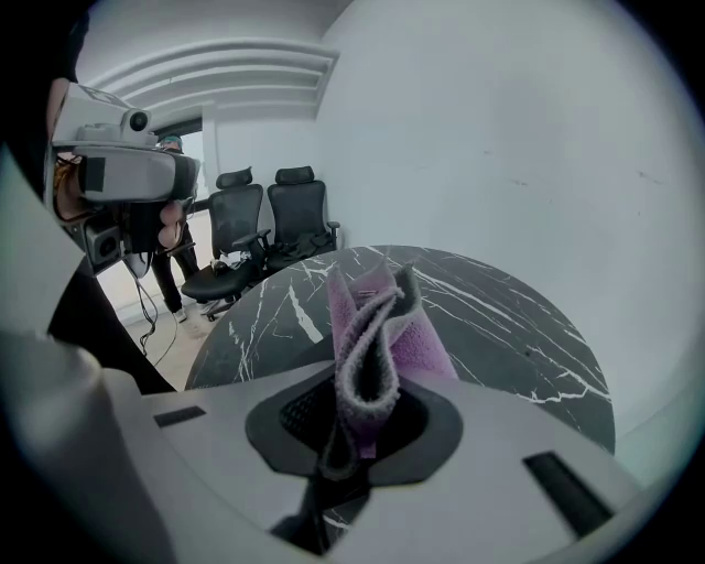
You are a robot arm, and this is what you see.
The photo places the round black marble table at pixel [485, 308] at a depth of 29.8 centimetres.
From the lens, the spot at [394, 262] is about 47.5 centimetres away.
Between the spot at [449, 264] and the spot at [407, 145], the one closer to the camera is the spot at [449, 264].
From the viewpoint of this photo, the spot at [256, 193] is 106.0 centimetres away.
